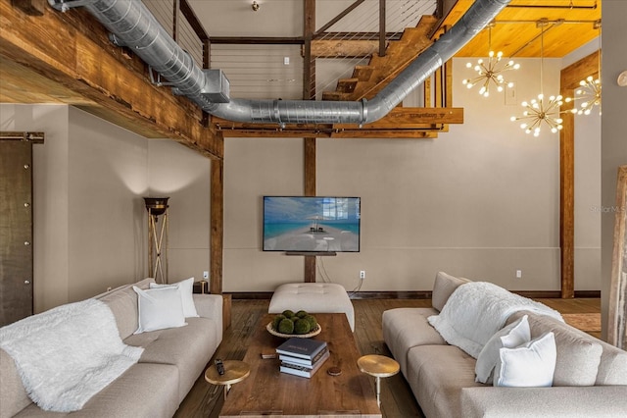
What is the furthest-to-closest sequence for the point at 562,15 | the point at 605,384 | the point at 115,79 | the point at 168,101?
the point at 562,15 → the point at 168,101 → the point at 115,79 → the point at 605,384

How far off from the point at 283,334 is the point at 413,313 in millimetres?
1434

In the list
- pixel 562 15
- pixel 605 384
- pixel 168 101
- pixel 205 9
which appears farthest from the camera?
pixel 205 9

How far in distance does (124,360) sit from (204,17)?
5.01m

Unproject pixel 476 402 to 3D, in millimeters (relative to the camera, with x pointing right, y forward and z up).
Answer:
(750, 1598, -890)

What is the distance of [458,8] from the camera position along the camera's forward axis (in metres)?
3.28

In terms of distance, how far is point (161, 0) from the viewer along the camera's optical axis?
15.6 ft

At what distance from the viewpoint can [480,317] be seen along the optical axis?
102 inches

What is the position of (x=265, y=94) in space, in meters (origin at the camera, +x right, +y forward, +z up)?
(-0.74, 5.41, 1.78)

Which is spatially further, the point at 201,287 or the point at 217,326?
the point at 201,287

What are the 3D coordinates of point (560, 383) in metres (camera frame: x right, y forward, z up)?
(1.25, 1.76, -0.88)

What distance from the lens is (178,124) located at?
3.29 metres

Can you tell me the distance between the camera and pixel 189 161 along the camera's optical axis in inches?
217

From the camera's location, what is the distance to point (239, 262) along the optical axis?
550 cm

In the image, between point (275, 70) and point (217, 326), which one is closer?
point (217, 326)

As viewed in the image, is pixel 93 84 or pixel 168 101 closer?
pixel 93 84

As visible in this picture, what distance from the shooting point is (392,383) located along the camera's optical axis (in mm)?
2883

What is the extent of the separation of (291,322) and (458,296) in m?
1.46

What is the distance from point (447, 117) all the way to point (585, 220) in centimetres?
322

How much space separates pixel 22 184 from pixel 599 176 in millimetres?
7600

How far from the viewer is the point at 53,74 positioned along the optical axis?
1693 mm

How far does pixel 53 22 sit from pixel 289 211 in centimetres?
401

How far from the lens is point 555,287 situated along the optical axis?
217 inches
